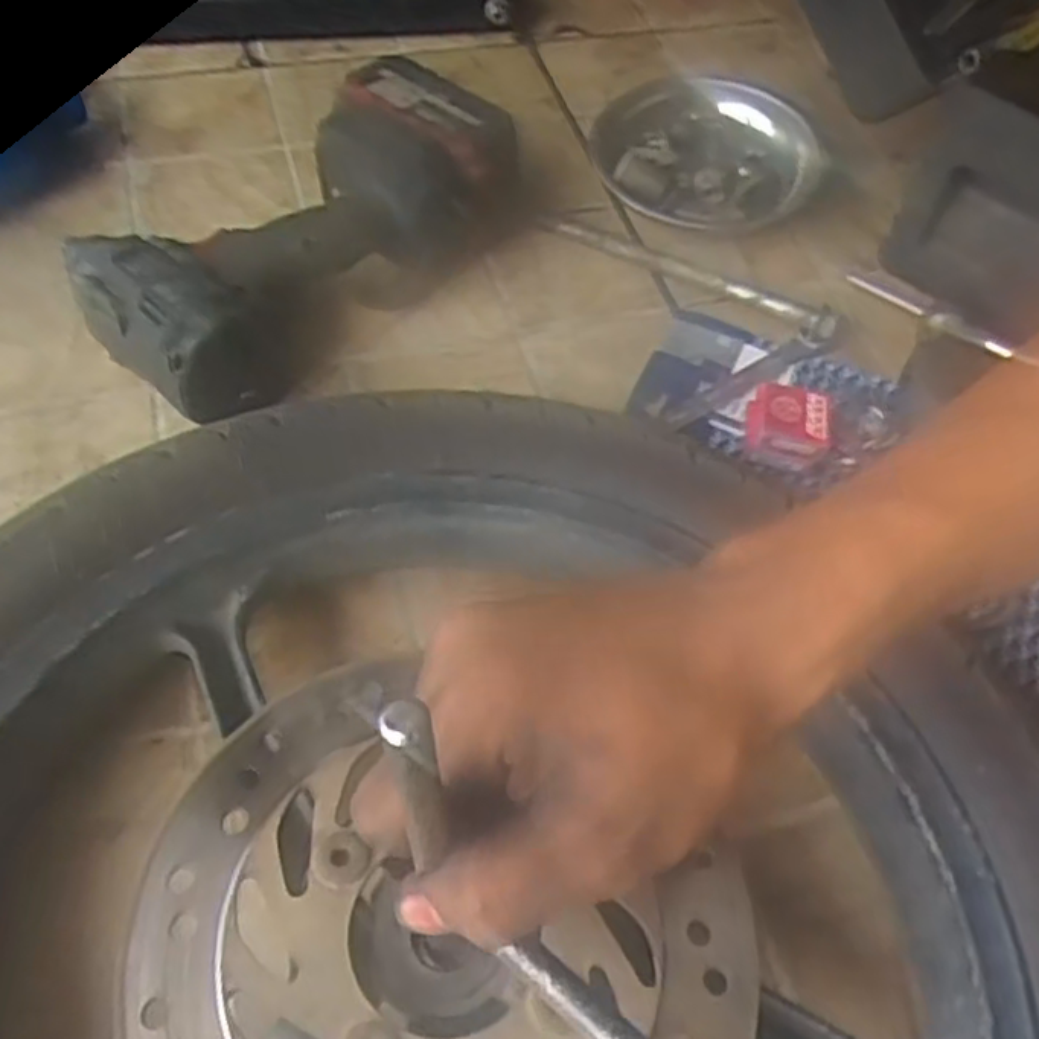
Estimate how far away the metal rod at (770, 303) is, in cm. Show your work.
Edges: (538, 228), (838, 335)
True size across the line of sight: about 19.2 cm
Size in pixels = sqrt((838 - 538)^2 + (335 - 228)^2) = 319 px
Focal length: about 980 px
Distance = focal length * true size / size in pixels = 980 * 19.2 / 319 = 59.0 cm
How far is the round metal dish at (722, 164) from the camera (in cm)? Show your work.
Edges: (589, 134), (825, 170)
True size across the line of sight: about 15.4 cm
Size in pixels = sqrt((825 - 589)^2 + (170 - 134)^2) = 239 px
Distance = focal length * true size / size in pixels = 980 * 15.4 / 239 = 63.1 cm
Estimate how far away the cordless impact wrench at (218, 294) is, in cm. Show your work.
Edges: (110, 356), (512, 120)
True size across the line of sight: about 25.7 cm
Size in pixels = sqrt((512 - 110)^2 + (356 - 120)^2) = 466 px
Distance = focal length * true size / size in pixels = 980 * 25.7 / 466 = 54.0 cm
